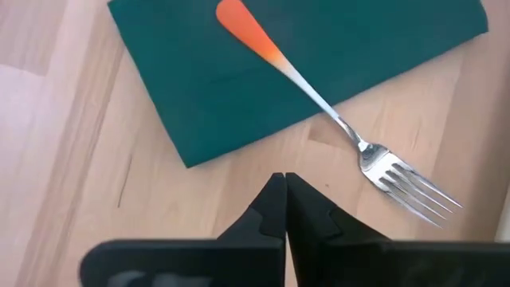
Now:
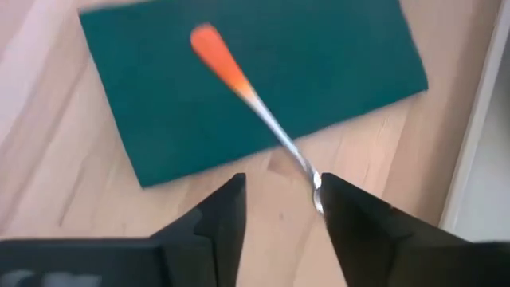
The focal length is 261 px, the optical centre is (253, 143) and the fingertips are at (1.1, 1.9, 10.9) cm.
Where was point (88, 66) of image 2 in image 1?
[123, 53]
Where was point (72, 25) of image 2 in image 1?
[103, 15]
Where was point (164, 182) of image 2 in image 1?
[207, 160]
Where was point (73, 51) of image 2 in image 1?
[108, 41]
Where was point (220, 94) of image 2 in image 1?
[252, 67]
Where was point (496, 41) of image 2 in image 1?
out of view
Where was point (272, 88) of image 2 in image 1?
[306, 55]
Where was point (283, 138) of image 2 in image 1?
[322, 105]
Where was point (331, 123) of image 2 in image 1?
[375, 83]
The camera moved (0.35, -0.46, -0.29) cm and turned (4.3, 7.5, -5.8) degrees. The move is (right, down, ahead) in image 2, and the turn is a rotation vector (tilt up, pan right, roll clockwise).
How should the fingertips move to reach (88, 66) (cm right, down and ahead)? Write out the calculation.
Match in image 1: (123, 53)
Lens distortion: small, but the parallax is too slight for a reliable depth
Depth by eye ≈ 16.0 cm
Right of the camera ≈ -10.3 cm
Down from the camera ≈ -4.7 cm
Offset = (right, down, depth) - fingertips = (-10.3, -4.7, 16.0) - (1.1, 1.9, 10.9) = (-11.4, -6.6, 5.1) cm
Between the fingers? no
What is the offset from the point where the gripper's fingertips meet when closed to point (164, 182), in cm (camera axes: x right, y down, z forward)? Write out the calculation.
Match in image 1: (207, 160)
Lens distortion: small
Corrected for the turn = (207, 160) rotated by (-4.3, -7.5, 5.8) degrees = (168, 174)
Shift in y = 174 - 182 = -8 px, too small to triangulate
Depth by eye ≈ 15.9 cm
Right of the camera = (x - centre x) * depth / focal length = (164 - 253) * 15.9 / 261 = -5.4 cm
Down from the camera = (y - centre y) * depth / focal length = (182 - 143) * 15.9 / 261 = 2.4 cm
Offset = (right, down, depth) - fingertips = (-5.4, 2.4, 15.9) - (1.1, 1.9, 10.9) = (-6.5, 0.5, 5.0) cm
Between the fingers? no
